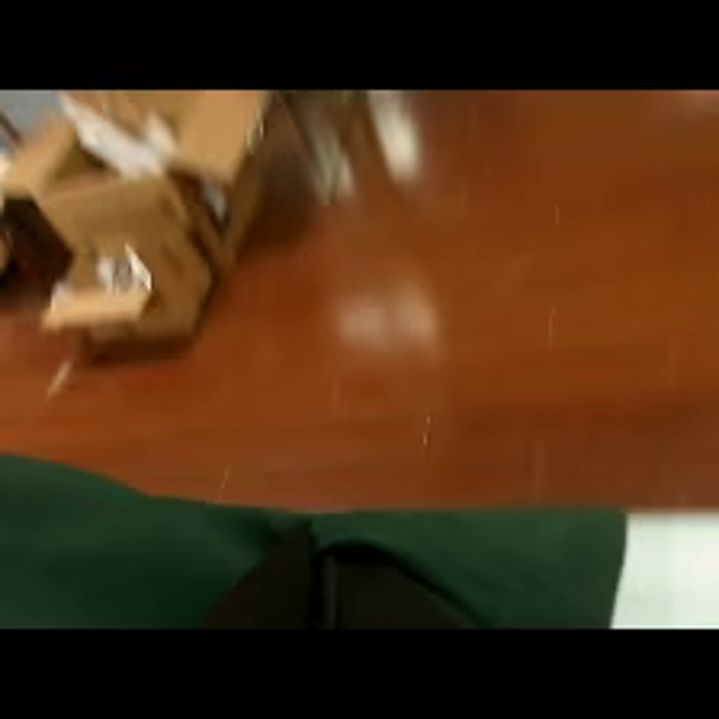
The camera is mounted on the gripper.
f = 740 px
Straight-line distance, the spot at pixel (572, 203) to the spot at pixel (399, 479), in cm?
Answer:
42cm.
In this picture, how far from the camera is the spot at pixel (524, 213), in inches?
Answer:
36in.
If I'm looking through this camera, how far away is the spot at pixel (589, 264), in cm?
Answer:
81cm.
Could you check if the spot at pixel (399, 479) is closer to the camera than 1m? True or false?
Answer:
True.
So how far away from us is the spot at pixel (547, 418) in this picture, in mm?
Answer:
710mm.
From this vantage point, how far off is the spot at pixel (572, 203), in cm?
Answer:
89cm.
